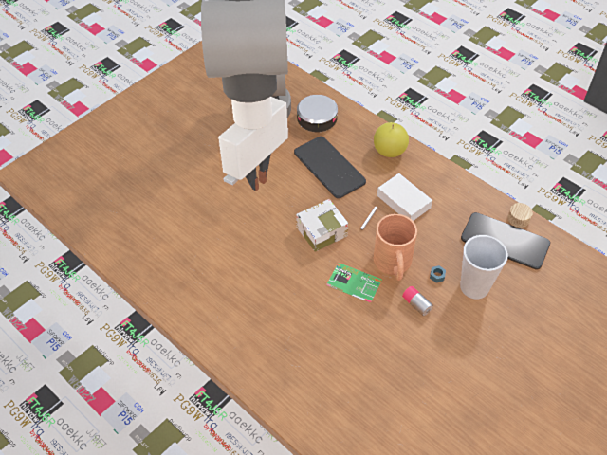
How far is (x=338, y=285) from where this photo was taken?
4.354 ft

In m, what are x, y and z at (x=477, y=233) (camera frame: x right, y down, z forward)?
(0.323, 0.011, 1.385)

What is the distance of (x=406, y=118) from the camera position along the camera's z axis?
9.135 ft

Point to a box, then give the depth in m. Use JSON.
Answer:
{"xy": [404, 197], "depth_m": 1.417}

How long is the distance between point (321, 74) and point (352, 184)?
1.564 m

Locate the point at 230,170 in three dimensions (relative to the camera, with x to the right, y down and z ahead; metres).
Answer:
(-0.095, -0.075, 0.980)

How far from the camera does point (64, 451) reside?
2.024m

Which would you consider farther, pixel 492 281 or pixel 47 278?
pixel 47 278

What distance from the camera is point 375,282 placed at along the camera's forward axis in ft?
4.367

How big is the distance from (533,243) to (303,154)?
0.480m

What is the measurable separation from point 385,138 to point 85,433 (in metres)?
1.214

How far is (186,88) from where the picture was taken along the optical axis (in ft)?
5.396

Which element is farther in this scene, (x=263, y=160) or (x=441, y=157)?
(x=441, y=157)

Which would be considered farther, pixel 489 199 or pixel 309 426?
pixel 489 199

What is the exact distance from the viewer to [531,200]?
2.538 metres

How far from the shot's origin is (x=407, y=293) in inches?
50.78

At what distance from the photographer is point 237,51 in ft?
2.811

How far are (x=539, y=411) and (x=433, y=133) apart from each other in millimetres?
1683
